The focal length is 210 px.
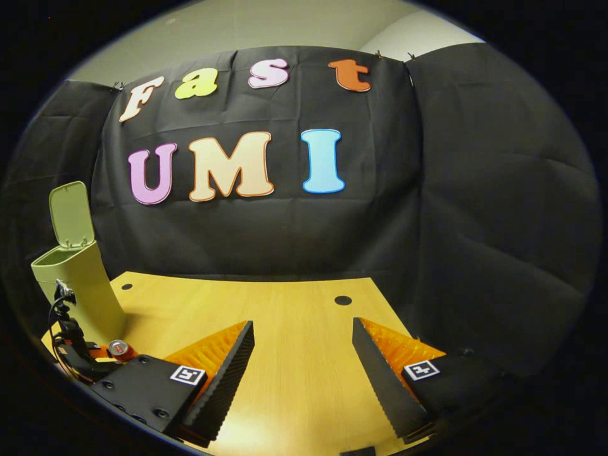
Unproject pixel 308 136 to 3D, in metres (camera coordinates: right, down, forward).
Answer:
(0.023, -0.416, 0.764)

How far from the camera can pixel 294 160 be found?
0.787m

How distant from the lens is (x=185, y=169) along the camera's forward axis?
79.4cm

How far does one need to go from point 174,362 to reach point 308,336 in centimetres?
43.7

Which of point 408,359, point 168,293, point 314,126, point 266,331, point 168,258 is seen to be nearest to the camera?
point 408,359

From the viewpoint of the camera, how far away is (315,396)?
0.253 meters

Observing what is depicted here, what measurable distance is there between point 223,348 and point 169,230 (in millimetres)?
948

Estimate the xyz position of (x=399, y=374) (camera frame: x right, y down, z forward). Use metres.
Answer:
(0.046, 0.074, 0.065)

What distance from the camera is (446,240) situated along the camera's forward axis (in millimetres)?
689

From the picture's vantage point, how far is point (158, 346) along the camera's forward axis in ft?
1.069

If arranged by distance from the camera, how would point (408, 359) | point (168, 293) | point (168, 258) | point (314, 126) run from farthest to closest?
point (168, 258)
point (314, 126)
point (168, 293)
point (408, 359)

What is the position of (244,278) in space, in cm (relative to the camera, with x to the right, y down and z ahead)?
(-26.9, 25.6, 88.8)

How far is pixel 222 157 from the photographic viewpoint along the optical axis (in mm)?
788

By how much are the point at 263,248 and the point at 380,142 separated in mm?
697

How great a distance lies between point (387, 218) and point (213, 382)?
88.0cm

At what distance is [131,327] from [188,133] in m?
0.902

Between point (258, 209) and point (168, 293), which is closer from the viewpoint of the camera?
point (168, 293)

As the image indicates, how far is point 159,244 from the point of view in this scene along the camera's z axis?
2.791 ft

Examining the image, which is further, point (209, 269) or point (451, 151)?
point (209, 269)

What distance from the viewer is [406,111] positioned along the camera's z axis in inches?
28.21

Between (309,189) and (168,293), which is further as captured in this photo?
(309,189)

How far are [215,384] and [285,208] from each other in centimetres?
78.1

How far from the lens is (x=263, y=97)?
743 mm
